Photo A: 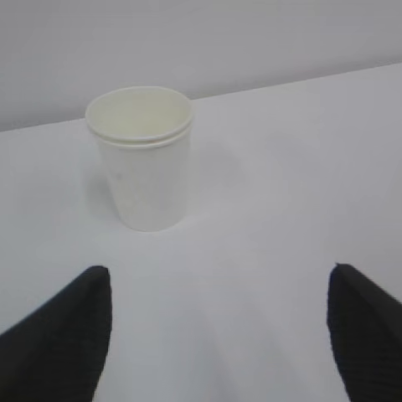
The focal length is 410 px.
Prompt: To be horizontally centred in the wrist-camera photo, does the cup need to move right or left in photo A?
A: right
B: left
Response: A: right

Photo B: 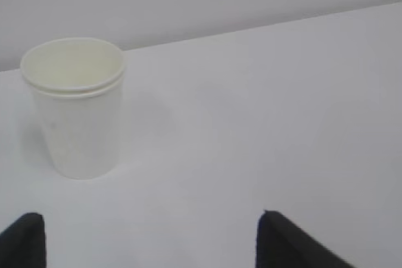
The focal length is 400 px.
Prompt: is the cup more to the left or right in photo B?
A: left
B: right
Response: A: left

